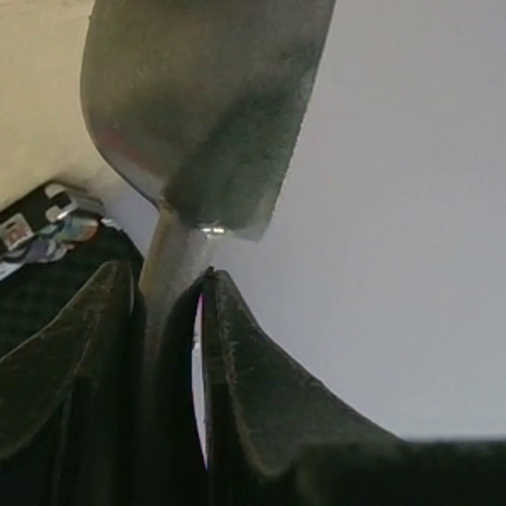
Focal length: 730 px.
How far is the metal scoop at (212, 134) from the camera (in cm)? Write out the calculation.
Real span ~ 3.6 cm
Opposite edges: (81, 103), (291, 153)
Span in pixels = sqrt((291 - 81)**2 + (153 - 103)**2) = 216 px
Depth = focal length * real span / span in pixels = 730 * 3.6 / 216 = 12.2 cm
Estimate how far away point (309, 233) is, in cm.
68.5
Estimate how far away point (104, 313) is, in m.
0.11
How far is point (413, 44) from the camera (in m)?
0.44
